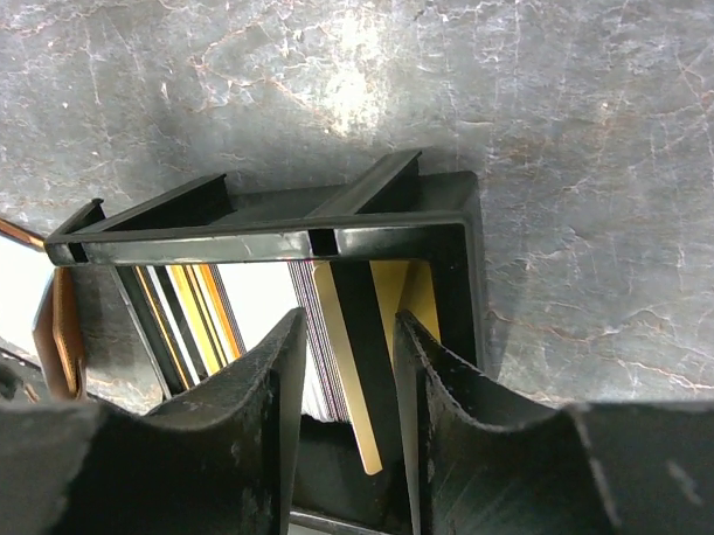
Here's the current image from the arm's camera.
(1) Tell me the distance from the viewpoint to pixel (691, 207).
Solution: 5.9 inches.
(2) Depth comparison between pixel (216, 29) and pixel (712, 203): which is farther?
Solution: Pixel (216, 29).
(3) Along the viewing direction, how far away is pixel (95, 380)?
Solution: 13.1 inches.
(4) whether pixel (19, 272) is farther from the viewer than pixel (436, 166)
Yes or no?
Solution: Yes.
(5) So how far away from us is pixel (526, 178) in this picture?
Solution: 6.4 inches.
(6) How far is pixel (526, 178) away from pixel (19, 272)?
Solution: 12.2 inches.
